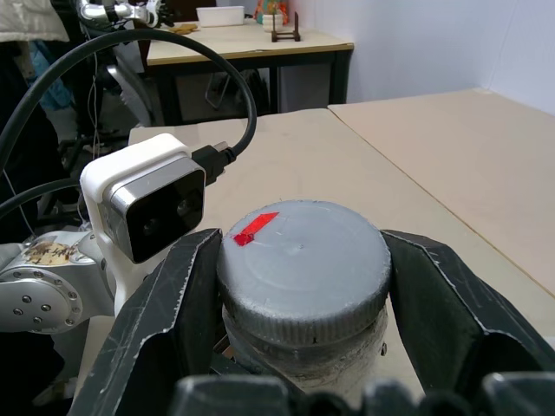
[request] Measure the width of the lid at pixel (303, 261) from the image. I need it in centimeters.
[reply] 4.4
